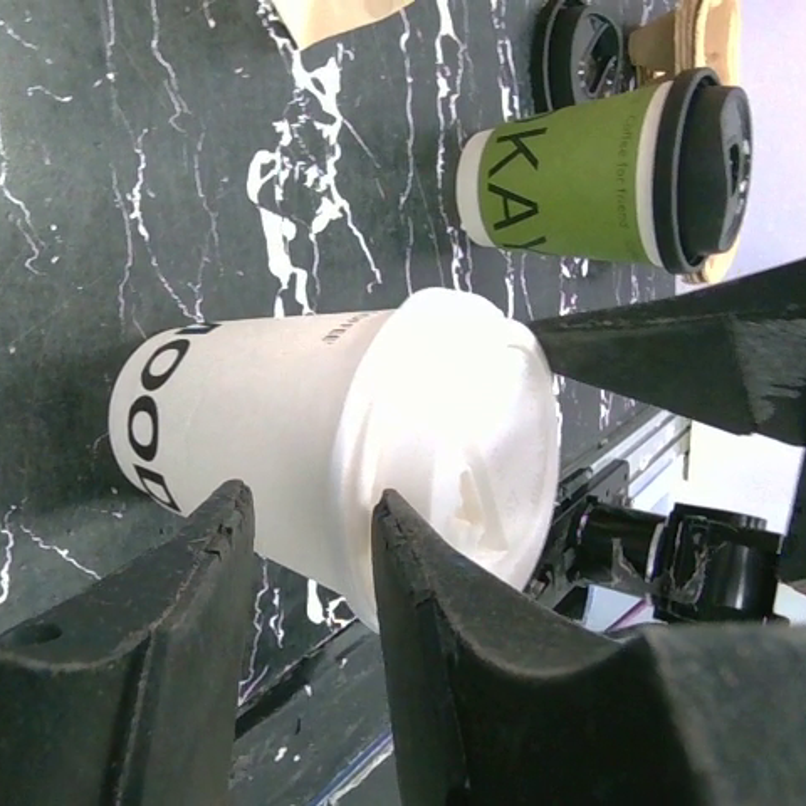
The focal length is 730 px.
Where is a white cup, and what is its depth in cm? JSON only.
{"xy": [336, 407], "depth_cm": 16.5}
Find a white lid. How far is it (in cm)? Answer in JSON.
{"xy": [450, 423], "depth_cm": 17.4}
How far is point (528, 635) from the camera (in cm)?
7.3
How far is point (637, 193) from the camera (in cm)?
30.7
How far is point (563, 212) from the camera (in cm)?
33.6
